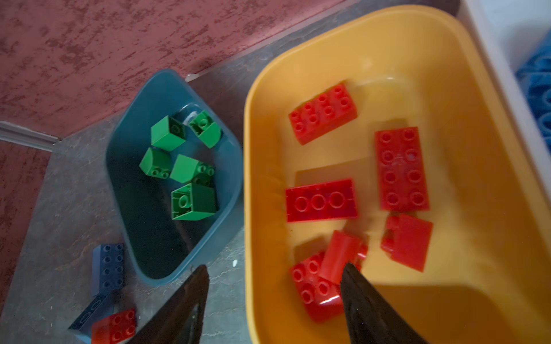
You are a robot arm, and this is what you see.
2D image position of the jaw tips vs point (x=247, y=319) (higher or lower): higher
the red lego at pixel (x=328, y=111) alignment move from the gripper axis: right 5.9 cm and up 4.7 cm
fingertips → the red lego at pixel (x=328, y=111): 15.4 cm
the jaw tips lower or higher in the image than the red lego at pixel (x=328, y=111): lower
